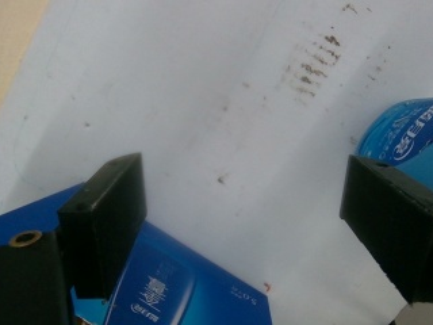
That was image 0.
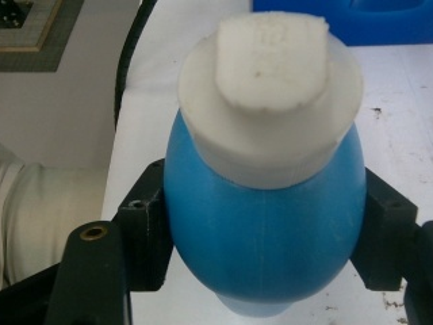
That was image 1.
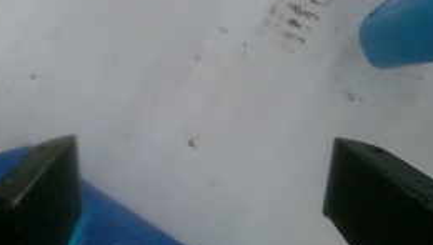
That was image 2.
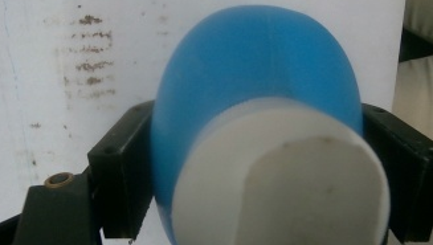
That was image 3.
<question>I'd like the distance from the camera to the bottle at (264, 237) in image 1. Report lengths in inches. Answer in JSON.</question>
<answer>{"value_in": 2.7}</answer>
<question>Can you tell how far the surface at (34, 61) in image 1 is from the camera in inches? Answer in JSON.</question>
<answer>{"value_in": 54.0}</answer>
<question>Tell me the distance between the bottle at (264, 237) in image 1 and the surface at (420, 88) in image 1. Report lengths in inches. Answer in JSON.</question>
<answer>{"value_in": 11.9}</answer>
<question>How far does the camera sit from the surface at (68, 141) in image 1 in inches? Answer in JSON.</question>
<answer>{"value_in": 45.8}</answer>
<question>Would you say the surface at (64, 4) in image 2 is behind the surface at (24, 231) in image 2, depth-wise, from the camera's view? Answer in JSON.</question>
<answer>{"value": true}</answer>
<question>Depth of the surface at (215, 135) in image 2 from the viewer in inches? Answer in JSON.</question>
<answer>{"value_in": 12.9}</answer>
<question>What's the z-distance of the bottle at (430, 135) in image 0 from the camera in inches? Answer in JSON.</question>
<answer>{"value_in": 8.2}</answer>
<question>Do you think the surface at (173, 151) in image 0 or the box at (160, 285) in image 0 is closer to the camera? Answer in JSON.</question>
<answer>{"value": "box at (160, 285) in image 0"}</answer>
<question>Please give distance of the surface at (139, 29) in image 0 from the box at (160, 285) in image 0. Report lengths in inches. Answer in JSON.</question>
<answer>{"value_in": 9.6}</answer>
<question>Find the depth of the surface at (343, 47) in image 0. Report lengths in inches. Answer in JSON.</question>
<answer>{"value_in": 11.4}</answer>
